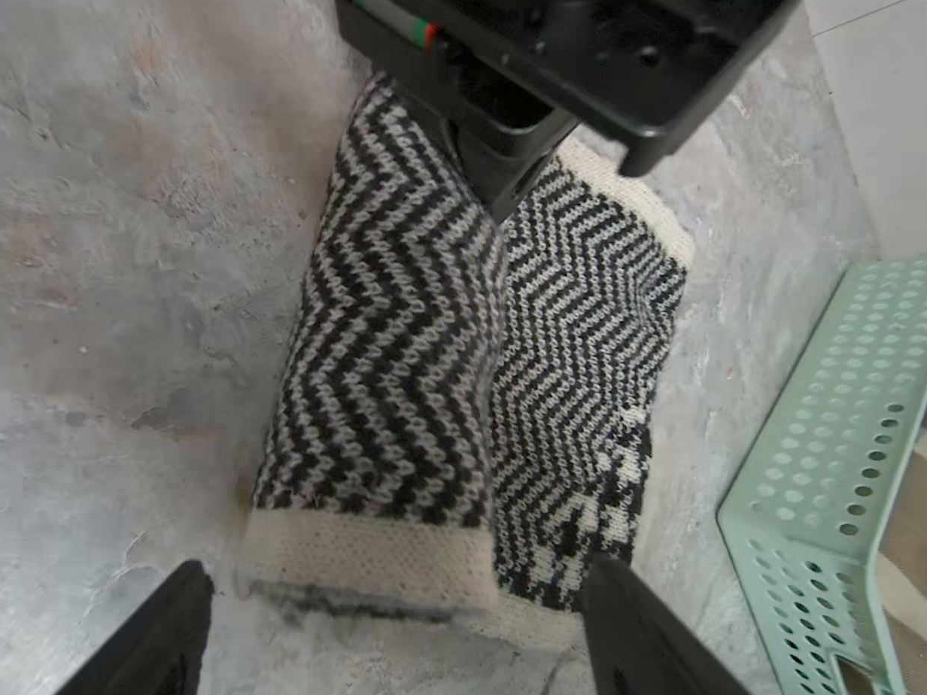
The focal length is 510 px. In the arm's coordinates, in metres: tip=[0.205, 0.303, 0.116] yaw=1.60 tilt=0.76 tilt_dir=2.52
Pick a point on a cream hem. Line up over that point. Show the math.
Cream hem: at (369, 546)
Where the gripper would land: (342, 513)
Gap right in the picture ≈ 0.006 m
Gap up in the picture ≈ -0.006 m
Picture right, in the arm's axes = (cos(yaw), sin(yaw)) = (cos(1.60), sin(1.60)) = (-0.029, 1.000)
Picture up, in the arm's axes = (-sin(yaw), cos(yaw)) = (-1.000, -0.029)
Move = gap right × picture right + gap up × picture up = 0.006 × (-0.029, 1.000) + (-0.006) × (-1.000, -0.029) = (0.006, 0.006) m
Target = tip + move = (0.205, 0.303) + (0.006, 0.006) = (0.211, 0.309) m
Length of the move = √(0.006² + 0.006²) = 0.008 m
Already lined up (within 0.02 m)? 0.008 < 0.02, so yes
